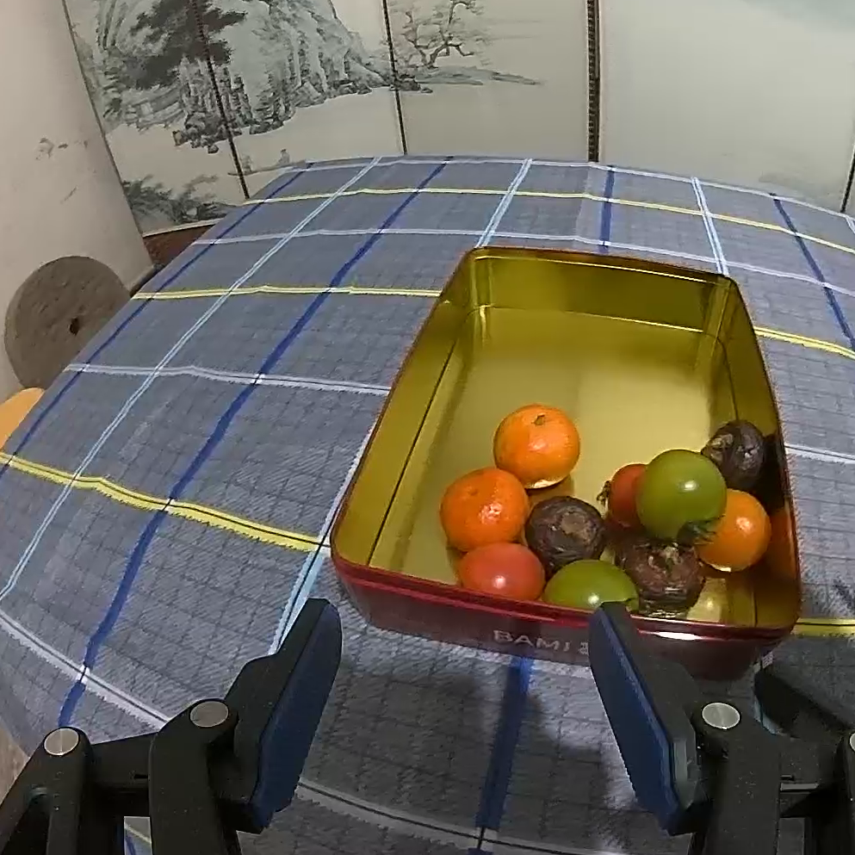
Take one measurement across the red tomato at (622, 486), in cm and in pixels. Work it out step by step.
True size ≈ 2.5 cm
Opposite edges: (619, 523), (624, 466)
Apparent size = √((624 - 619)² + (523 - 466)²) = 57 px
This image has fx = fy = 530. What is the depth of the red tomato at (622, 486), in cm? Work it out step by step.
Depth = focal length × true size / apparent size = 530 × 2.5 / 57 = 23.2 cm
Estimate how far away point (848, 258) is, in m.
0.40
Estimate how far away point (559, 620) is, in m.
0.17
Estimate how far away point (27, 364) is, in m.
1.10
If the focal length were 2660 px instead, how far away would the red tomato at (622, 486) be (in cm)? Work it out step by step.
Depth = focal length × true size / apparent size = 2660 × 2.5 / 57 = 116.7 cm
